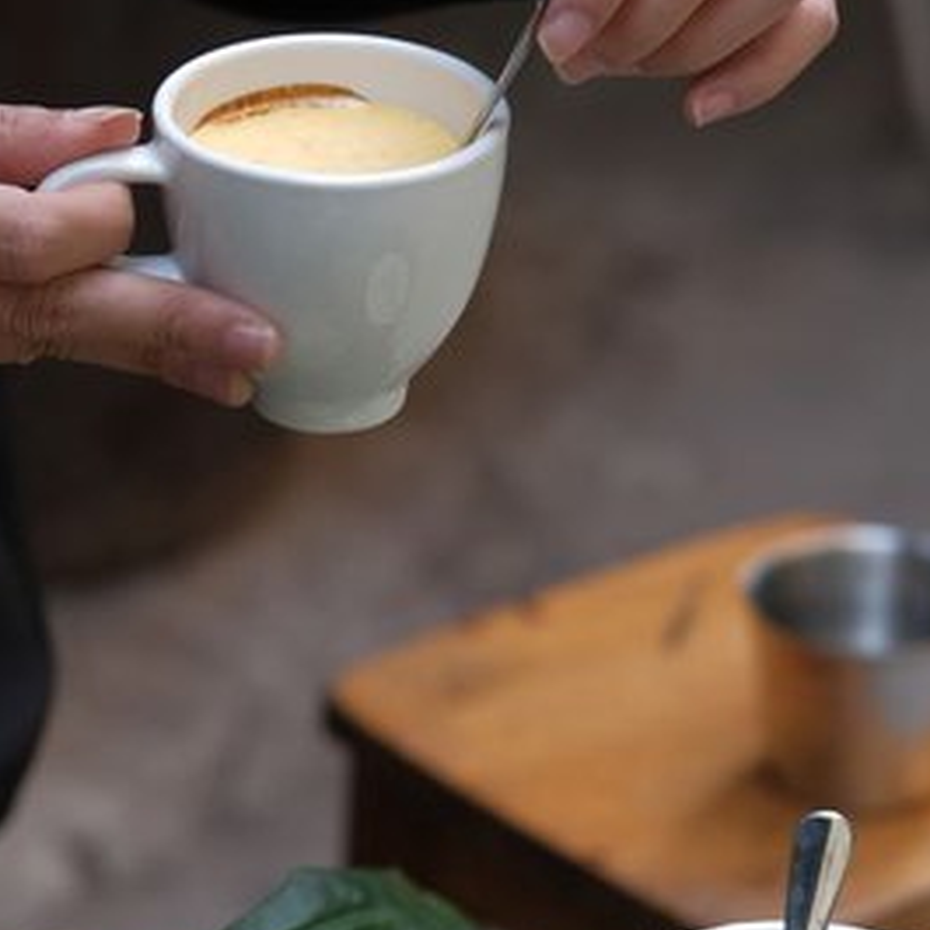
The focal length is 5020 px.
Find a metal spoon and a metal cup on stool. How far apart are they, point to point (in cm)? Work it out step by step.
Metal spoon: pixel (802, 928), depth ≈ 105.0 cm
Metal cup on stool: pixel (865, 662), depth ≈ 147.7 cm
Offset across the image ≈ 9.0 cm
Depth offset = 147.7 - 105.0 = 42.7 cm
Distance = √(offset across the image² + depth offset²) = √(9.0² + 42.7²) = 43.6 cm
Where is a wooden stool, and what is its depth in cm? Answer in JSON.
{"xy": [694, 826], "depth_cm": 150.5}
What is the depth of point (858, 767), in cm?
149.7
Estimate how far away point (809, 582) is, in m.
1.587
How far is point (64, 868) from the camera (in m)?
2.047
